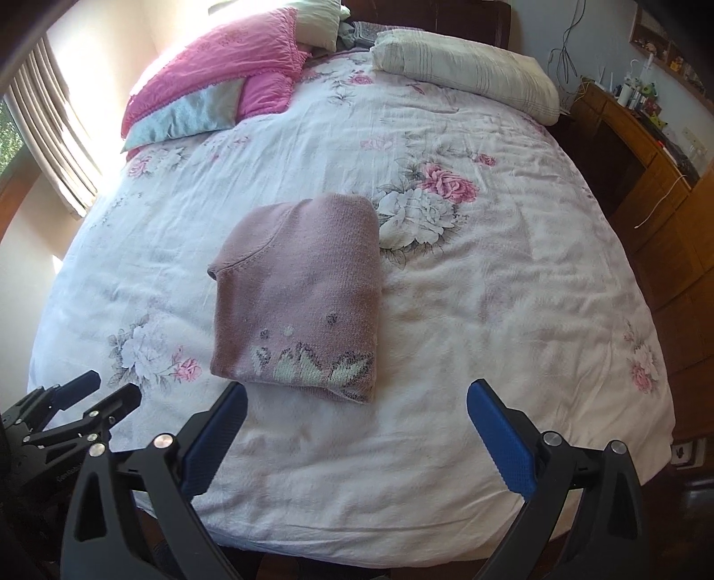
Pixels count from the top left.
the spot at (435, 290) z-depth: 38.8 cm.
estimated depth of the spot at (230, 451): 30.1 cm.
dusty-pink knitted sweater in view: Yes.
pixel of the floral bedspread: (491, 312)
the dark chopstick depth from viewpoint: Not in the image.
